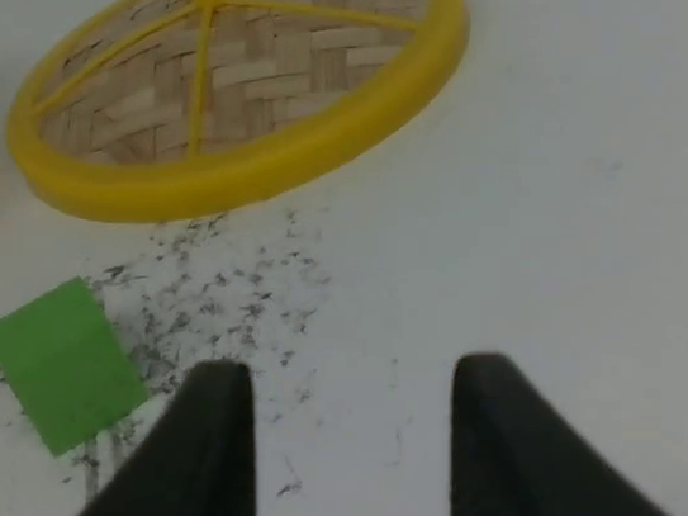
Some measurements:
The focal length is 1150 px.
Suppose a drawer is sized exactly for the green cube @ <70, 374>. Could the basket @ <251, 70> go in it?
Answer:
No.
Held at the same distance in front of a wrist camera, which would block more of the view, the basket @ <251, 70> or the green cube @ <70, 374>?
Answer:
The basket.
